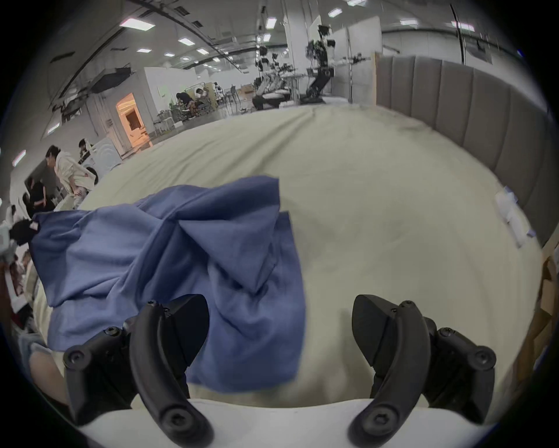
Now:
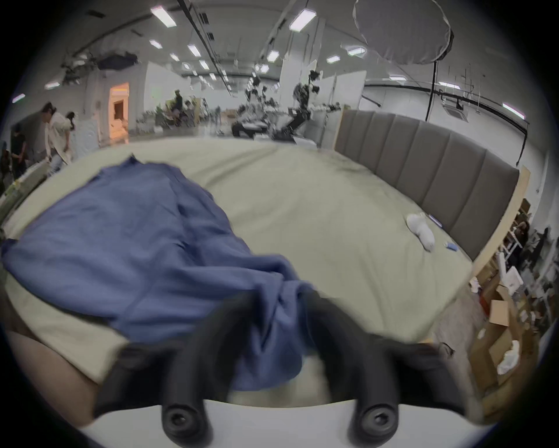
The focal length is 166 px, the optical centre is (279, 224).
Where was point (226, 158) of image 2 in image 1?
[258, 138]
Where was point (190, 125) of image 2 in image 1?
[209, 111]
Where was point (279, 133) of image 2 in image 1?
[305, 96]
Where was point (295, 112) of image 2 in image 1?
[316, 71]
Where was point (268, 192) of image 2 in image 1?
[339, 184]
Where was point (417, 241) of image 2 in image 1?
[509, 237]
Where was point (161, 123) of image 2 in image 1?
[179, 118]
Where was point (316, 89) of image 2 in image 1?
[332, 43]
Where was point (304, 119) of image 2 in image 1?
[328, 77]
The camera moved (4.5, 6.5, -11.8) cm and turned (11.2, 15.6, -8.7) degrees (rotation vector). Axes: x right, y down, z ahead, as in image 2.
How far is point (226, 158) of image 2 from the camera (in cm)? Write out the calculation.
Match in image 1: (258, 138)
Lens distortion: too large to triangulate
Estimated depth ~ 50.0 cm
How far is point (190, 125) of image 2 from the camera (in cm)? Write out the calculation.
Match in image 1: (209, 111)
Lens distortion: too large to triangulate
Estimated depth ~ 517.3 cm
